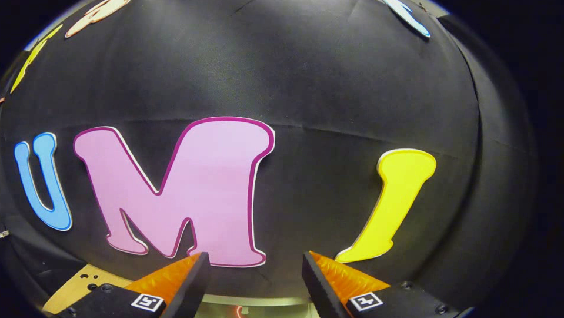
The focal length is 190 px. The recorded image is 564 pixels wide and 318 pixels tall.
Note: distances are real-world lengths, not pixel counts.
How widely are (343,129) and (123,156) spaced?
0.32 meters

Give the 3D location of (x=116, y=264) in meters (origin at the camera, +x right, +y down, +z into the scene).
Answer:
(-0.421, 0.303, 0.270)

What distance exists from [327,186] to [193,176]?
0.625 ft

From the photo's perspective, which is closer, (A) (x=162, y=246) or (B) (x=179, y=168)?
(B) (x=179, y=168)

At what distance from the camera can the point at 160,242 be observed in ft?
0.84

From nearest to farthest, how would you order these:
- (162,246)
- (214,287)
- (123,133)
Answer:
(123,133), (162,246), (214,287)

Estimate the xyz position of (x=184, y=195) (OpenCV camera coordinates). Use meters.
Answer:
(-0.138, 0.058, 0.239)

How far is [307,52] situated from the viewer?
0.700 ft

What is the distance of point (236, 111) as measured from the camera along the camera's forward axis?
0.729 ft

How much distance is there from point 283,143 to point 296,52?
141 millimetres

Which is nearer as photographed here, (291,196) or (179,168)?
(179,168)

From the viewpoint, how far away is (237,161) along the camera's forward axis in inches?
9.35

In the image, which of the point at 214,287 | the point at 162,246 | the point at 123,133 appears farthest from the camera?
the point at 214,287

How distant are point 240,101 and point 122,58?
21.9 centimetres

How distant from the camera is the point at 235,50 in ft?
0.66

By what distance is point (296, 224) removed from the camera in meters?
0.28

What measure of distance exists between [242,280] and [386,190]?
1.143ft

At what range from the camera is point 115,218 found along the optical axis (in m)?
0.23

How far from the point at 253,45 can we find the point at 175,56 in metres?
0.10

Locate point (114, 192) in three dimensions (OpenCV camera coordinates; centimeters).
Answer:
(-27.2, 5.5, 21.6)

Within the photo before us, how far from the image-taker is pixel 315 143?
249 mm

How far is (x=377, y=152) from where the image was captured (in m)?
0.27
